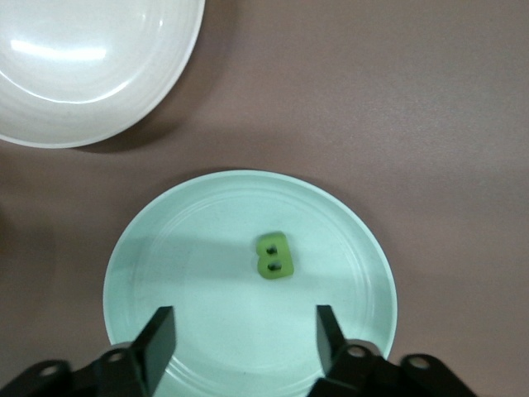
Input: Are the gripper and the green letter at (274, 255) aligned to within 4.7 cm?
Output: Yes
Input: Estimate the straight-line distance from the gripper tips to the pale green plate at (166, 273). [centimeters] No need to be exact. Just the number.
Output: 9
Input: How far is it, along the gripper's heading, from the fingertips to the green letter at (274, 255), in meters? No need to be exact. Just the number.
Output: 0.06
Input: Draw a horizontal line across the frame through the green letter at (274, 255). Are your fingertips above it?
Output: No
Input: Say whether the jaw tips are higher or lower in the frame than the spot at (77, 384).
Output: Higher
